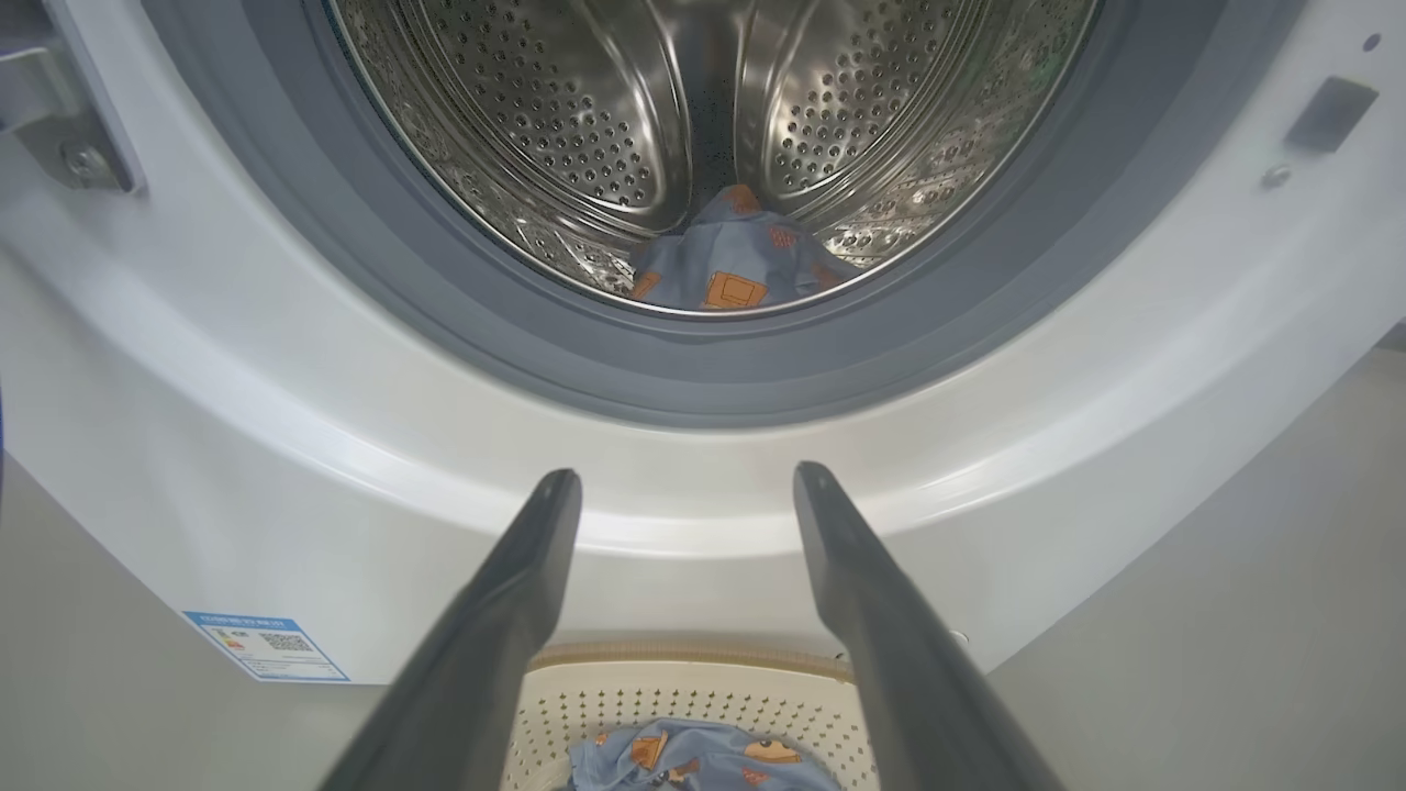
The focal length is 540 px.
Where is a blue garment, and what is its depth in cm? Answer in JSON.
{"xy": [676, 754], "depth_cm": 35.3}
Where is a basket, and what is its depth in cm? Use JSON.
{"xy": [598, 688], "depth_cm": 33.3}
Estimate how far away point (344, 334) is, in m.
0.199
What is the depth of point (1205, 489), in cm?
28.0
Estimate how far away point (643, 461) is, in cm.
26.2
